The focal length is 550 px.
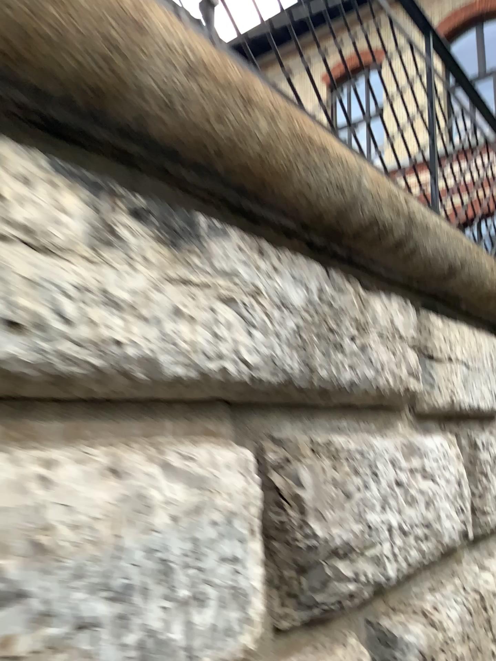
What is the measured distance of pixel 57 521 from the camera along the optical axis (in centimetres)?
66

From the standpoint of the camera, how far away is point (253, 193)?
113cm

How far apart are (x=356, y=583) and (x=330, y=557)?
0.35 ft

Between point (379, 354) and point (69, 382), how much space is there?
2.93 feet

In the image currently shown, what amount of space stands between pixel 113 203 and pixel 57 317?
8.1 inches

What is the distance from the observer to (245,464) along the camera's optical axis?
972mm

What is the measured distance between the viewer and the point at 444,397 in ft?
5.72

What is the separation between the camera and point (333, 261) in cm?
145

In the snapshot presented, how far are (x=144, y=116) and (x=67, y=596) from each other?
664 millimetres

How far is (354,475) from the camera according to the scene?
126 cm

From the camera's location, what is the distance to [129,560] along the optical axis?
2.40 feet

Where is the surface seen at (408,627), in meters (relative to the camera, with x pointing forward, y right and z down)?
(1.31, 0.39, 0.73)

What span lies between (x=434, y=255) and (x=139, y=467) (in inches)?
47.0

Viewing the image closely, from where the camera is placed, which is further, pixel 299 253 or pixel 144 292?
pixel 299 253

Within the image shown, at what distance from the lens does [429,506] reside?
1.51m

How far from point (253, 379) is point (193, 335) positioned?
0.18 m

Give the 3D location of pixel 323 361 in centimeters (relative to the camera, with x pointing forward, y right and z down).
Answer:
(122, 17, 8)

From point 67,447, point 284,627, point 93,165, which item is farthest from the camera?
point 284,627

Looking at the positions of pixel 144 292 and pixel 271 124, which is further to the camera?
pixel 271 124

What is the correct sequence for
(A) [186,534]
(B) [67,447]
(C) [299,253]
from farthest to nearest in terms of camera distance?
1. (C) [299,253]
2. (A) [186,534]
3. (B) [67,447]

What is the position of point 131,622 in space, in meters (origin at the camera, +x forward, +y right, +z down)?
(0.72, -0.15, 0.39)

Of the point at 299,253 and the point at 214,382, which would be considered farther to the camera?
the point at 299,253

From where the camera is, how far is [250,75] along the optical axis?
38.3 inches
